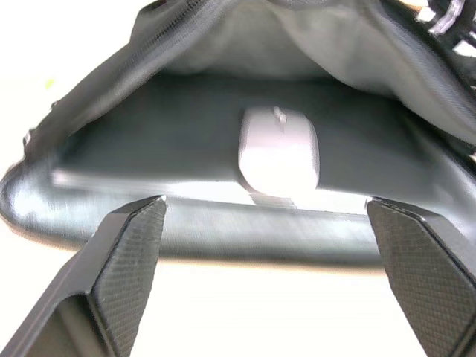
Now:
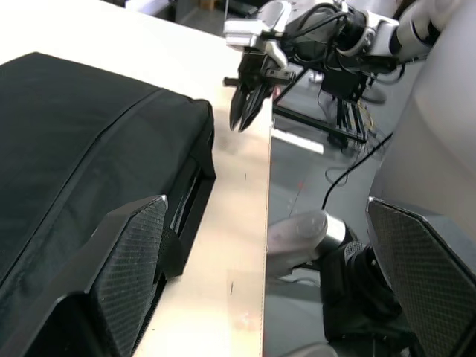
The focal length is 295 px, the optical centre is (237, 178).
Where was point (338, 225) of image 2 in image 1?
out of view
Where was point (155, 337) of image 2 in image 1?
out of view
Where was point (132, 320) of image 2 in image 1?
on the gripper
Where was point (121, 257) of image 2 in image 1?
on the gripper
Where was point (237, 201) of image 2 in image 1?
out of view
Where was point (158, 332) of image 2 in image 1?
out of view
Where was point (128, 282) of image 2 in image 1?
on the gripper
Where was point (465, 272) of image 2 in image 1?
on the gripper
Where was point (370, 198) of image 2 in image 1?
on the gripper
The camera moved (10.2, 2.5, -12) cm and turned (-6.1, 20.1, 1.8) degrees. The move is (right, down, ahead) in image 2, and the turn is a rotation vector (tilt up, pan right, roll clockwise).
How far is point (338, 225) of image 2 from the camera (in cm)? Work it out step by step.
Same point in image 1: out of view, so can't triangulate
Estimated depth: about 54.2 cm
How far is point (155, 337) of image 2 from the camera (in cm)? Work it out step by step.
Same point in image 1: out of view, so can't triangulate
Estimated depth: about 22.7 cm
